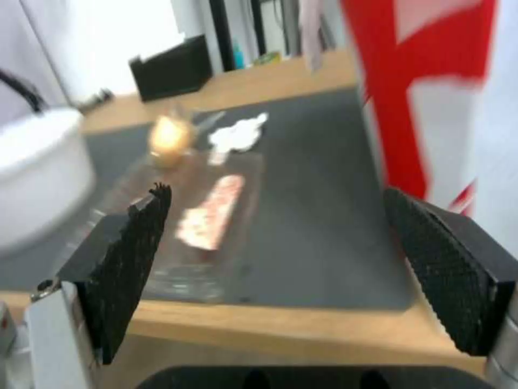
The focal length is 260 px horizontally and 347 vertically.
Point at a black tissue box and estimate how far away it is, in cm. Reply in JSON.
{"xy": [181, 69], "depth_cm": 76.7}
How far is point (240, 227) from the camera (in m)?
0.32
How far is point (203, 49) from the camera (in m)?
0.81
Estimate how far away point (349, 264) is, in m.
0.25
